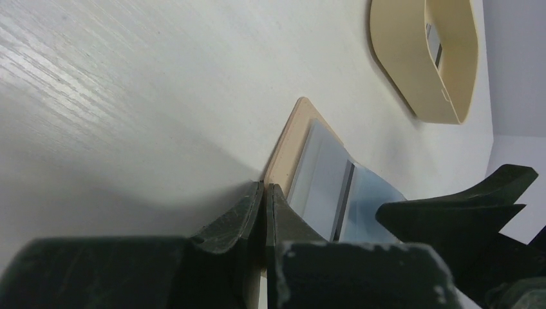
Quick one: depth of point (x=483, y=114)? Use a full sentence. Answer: From where the picture was taken, point (x=483, y=114) is about 0.613 meters away.
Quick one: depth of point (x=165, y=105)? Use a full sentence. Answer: From where the picture was taken, point (x=165, y=105) is about 0.112 meters away.
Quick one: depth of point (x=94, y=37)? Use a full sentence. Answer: From where the picture was taken, point (x=94, y=37) is about 0.092 meters away.
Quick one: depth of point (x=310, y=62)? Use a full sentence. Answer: From where the picture was taken, point (x=310, y=62) is about 0.172 meters away.
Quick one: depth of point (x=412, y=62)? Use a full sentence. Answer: From where the picture was taken, point (x=412, y=62) is about 0.211 meters away.
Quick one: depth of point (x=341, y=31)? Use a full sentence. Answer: From where the picture was taken, point (x=341, y=31) is about 0.192 meters away.
